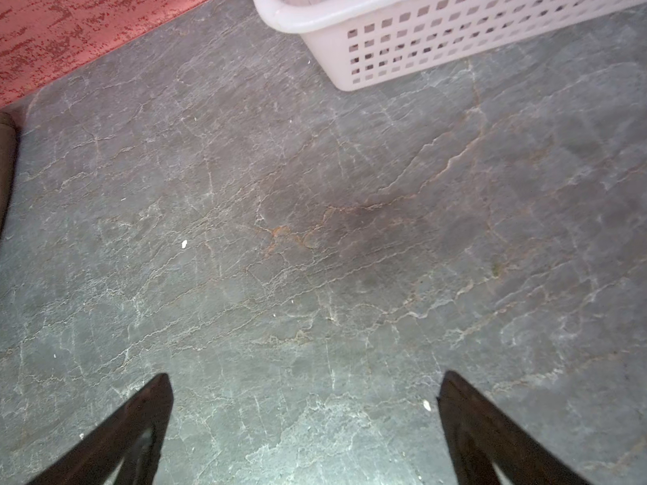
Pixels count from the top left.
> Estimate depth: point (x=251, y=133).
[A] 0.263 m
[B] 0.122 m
A
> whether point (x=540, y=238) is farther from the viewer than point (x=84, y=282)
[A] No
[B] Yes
A
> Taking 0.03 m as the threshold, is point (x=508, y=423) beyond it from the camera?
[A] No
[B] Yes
B
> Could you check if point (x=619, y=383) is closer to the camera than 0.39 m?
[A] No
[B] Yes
B
